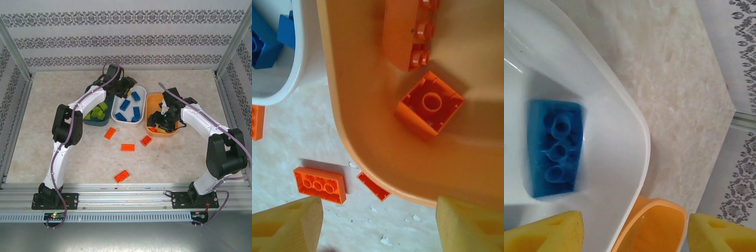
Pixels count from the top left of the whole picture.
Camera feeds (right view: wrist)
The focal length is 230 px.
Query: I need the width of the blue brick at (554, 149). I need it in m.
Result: Approximately 0.038 meters
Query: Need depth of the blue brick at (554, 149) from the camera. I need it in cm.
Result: Approximately 15.8 centimeters
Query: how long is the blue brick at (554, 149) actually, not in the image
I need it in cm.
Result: Approximately 6.8 centimeters
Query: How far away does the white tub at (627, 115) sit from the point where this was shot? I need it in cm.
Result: Approximately 15.0 centimeters
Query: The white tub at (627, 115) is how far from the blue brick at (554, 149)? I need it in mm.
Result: Approximately 56 millimeters
